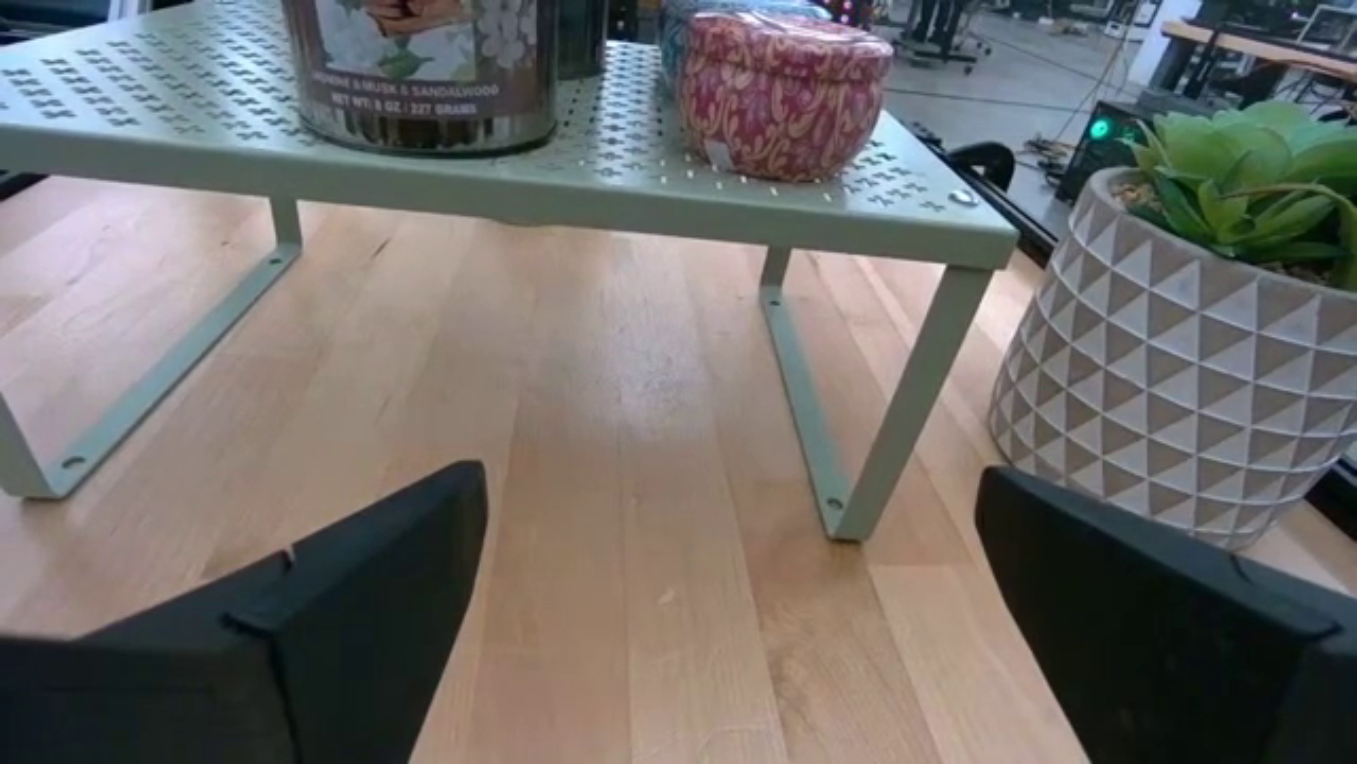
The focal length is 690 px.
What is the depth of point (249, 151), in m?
0.174
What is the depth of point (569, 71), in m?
0.276
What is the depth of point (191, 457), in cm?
26.3
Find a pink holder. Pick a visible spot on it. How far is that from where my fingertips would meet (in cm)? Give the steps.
Where the fingertips would meet: at (745, 502), depth: about 10.9 cm
Pink holder: at (785, 73), depth: about 18.4 cm
Ahead = object depth - fingertip depth = 18.4 - 10.9 = 7.5 cm
Right of the fingertips: about 1.8 cm
Down from the fingertips: about -10.2 cm
Distance = sqrt(ahead^2 + right^2 + down^2) = sqrt(7.5^2 + 1.8^2 + (-10.2)^2) = 12.8 cm
